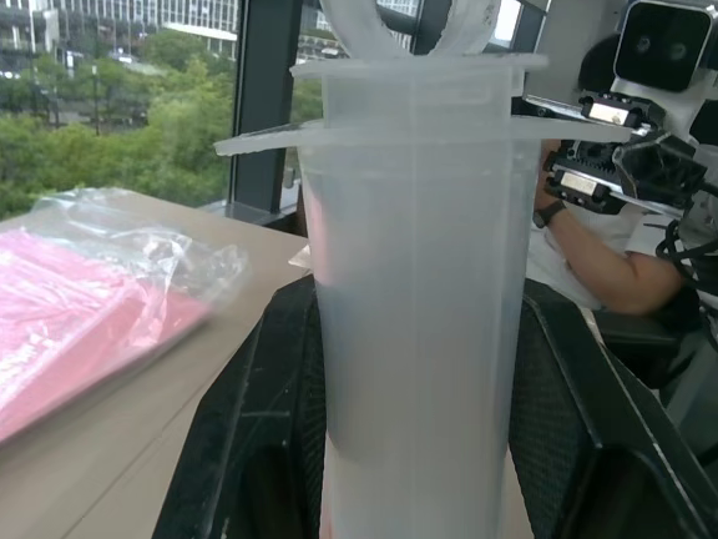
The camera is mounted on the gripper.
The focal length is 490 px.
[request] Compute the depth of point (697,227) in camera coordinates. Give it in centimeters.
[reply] I'd estimate 31.6 cm.
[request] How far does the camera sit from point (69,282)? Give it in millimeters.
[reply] About 434 mm.
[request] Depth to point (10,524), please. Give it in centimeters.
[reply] Estimated at 26.7 cm.
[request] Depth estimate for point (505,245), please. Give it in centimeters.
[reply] It's about 7.0 cm away.
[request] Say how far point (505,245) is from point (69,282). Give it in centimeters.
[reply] It's about 45.7 cm.
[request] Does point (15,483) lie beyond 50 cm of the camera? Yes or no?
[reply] No.
